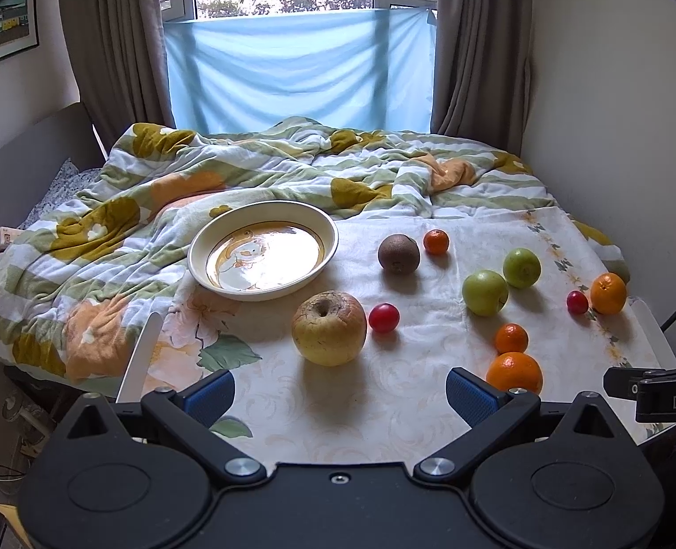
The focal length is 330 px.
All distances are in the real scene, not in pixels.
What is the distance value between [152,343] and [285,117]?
56.86 inches

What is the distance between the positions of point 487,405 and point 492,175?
1099 millimetres

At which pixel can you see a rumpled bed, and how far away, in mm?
(260, 173), 971 mm

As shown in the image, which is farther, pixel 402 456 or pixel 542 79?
pixel 542 79

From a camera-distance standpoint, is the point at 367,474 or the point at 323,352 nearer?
the point at 367,474

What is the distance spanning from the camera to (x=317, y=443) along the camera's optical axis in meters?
0.254

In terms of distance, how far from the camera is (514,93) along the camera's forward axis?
46.66 inches

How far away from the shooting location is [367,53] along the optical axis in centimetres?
129.4

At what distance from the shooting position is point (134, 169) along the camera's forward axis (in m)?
0.939

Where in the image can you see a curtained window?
[295,67]

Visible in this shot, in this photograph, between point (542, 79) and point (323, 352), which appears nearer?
point (323, 352)

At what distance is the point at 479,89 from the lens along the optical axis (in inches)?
49.08

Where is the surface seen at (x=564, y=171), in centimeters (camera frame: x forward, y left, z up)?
(102.8, -87.9, 42.0)

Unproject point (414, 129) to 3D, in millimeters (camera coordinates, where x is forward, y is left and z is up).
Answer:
(1565, -391, 758)

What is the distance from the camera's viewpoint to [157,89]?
1.159m

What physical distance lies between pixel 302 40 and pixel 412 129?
28.07 inches

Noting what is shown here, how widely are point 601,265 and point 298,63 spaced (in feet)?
4.782

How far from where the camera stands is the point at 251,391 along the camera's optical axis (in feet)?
0.960

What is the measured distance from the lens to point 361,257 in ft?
1.417
